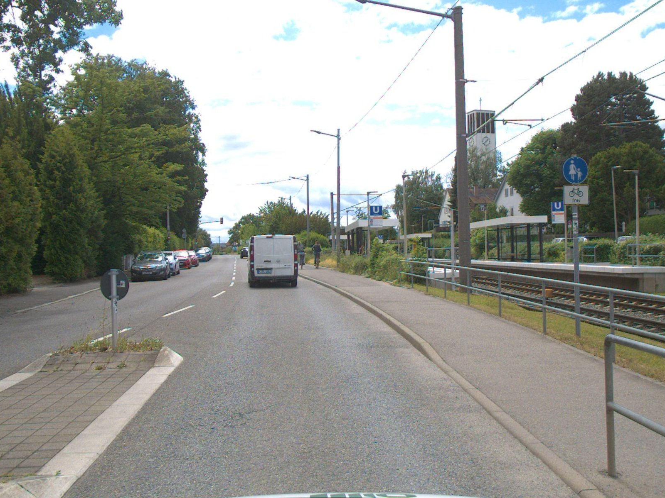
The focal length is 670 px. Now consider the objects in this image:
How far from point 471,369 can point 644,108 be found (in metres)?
66.0

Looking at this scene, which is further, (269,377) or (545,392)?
(269,377)

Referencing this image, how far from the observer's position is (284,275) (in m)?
24.8

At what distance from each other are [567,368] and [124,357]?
18.2ft

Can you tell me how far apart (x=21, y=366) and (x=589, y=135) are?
63761mm

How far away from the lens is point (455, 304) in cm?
1592

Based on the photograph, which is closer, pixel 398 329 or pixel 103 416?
pixel 103 416

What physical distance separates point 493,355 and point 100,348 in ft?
17.3

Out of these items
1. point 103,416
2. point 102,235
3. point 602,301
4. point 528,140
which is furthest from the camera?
point 528,140

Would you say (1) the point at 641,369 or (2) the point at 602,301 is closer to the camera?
(1) the point at 641,369

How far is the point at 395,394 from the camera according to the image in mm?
6973

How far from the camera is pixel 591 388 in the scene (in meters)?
7.06

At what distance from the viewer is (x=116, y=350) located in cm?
896

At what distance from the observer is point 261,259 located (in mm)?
24723

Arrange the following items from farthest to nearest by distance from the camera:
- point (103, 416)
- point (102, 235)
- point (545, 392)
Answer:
point (102, 235), point (545, 392), point (103, 416)

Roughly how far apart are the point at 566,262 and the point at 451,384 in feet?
101

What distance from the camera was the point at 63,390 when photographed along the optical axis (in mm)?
7065

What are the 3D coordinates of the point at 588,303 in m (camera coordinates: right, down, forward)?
(8.81, 1.80, 23.15)

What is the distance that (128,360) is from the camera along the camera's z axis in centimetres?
858

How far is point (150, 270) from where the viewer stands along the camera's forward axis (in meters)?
33.6

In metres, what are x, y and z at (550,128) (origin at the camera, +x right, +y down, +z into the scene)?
(24.69, -13.02, 76.08)

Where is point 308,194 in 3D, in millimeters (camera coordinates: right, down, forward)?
(-2701, -5800, 74879)

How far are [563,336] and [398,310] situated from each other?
4.50 metres
